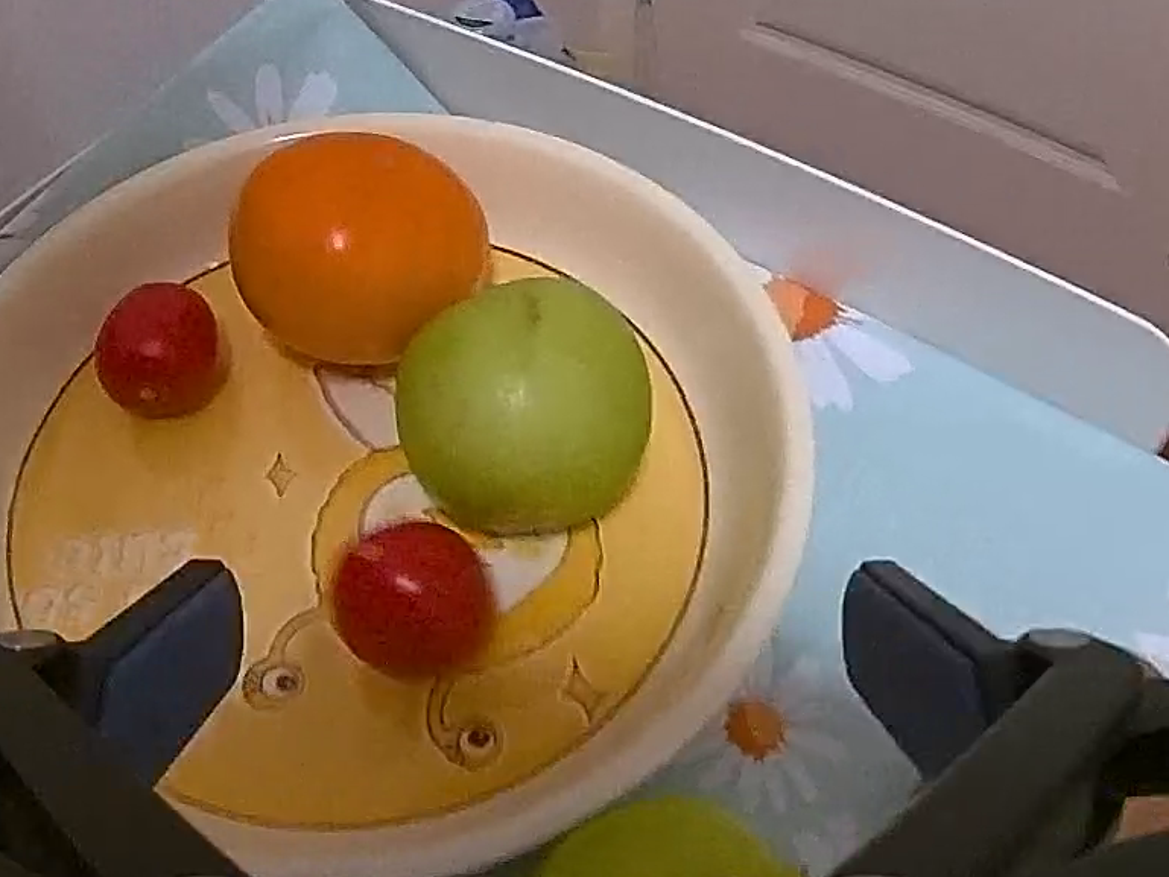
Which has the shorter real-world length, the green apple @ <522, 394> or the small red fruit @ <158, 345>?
small red fruit
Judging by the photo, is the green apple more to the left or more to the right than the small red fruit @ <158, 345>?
right
